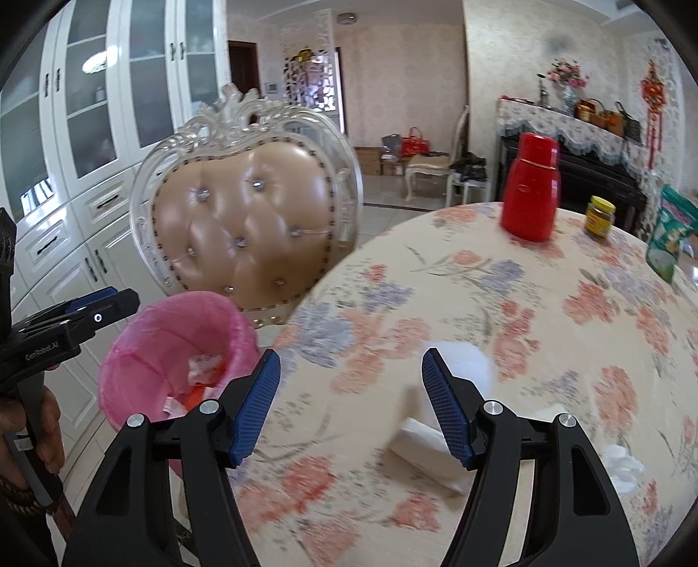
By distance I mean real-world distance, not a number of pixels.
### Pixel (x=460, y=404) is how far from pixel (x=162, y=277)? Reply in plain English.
Pixel (x=460, y=404) lies at a distance from pixel (x=162, y=277) of about 670mm.

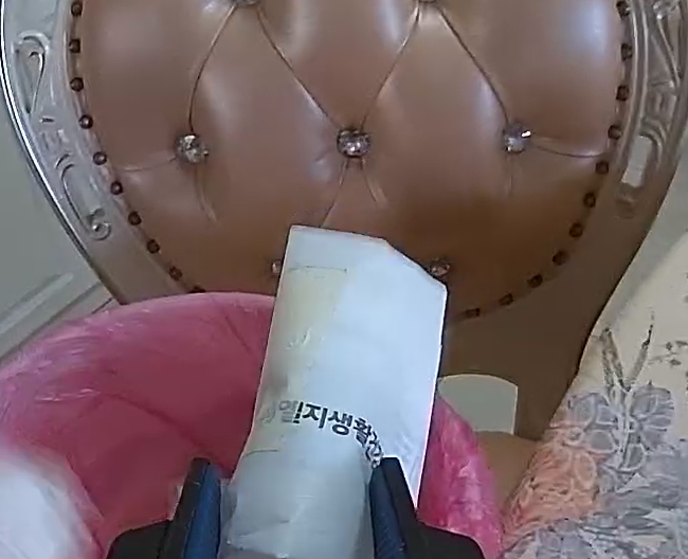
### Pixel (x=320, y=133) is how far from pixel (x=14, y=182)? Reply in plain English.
Pixel (x=320, y=133) lies at a distance from pixel (x=14, y=182) of about 1028mm.

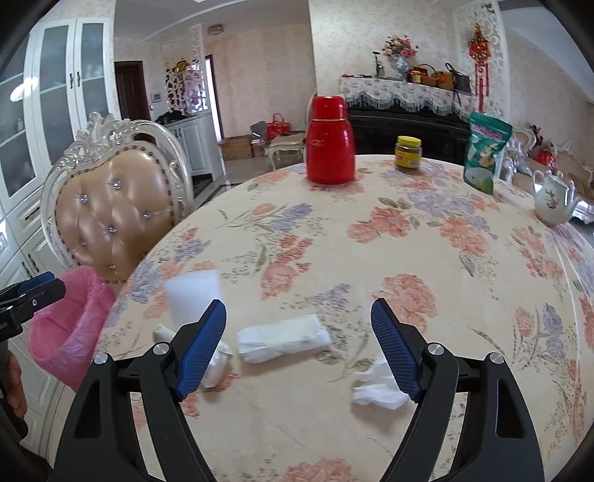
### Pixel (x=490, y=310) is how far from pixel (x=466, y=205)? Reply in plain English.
Pixel (x=490, y=310) lies at a distance from pixel (x=466, y=205) of about 340mm.

